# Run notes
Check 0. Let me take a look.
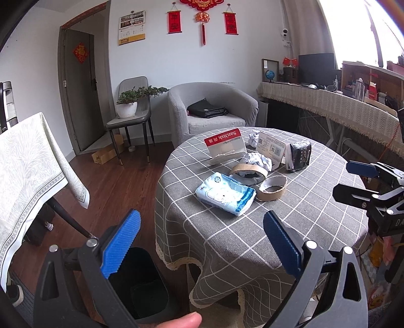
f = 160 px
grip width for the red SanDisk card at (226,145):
7 cm
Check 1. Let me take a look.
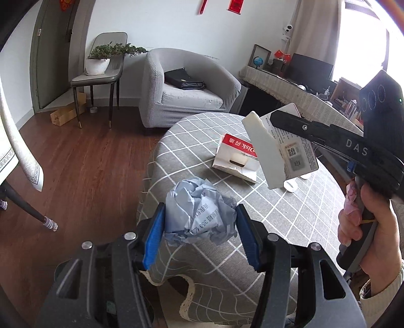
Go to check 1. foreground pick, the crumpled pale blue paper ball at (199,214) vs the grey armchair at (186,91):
the crumpled pale blue paper ball
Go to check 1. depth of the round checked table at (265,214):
19 cm
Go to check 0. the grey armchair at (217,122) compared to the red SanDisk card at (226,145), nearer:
the red SanDisk card
